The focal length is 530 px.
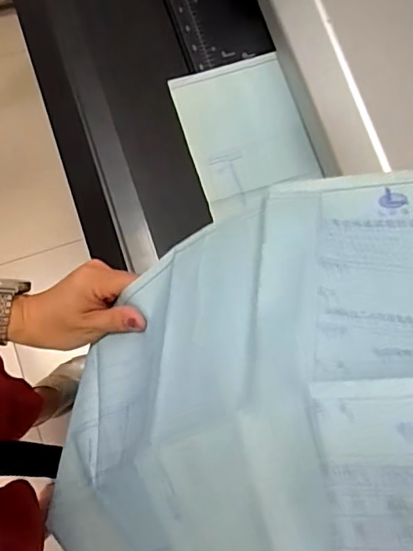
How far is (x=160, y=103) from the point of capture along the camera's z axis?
0.589 meters

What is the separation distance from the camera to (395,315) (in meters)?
0.241

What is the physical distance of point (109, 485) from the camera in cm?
37.2

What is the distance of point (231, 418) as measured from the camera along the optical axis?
24.3cm

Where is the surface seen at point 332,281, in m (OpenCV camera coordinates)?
(0.060, 0.004, 0.260)

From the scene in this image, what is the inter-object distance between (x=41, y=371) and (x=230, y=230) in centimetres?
111.5

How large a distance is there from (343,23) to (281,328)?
20.66 inches

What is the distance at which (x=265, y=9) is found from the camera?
0.585 meters

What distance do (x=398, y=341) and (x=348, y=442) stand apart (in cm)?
5.4

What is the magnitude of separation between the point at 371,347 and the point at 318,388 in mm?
33

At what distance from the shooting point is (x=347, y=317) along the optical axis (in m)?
0.243

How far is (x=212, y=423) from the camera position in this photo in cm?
25.5

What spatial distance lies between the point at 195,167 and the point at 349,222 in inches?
12.10

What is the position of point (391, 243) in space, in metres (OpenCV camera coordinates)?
(0.093, -0.015, 0.279)

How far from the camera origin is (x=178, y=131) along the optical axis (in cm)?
58.3

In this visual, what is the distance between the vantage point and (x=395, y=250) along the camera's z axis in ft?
0.904

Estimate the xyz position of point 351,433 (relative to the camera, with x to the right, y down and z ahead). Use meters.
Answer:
(0.053, 0.059, 0.199)
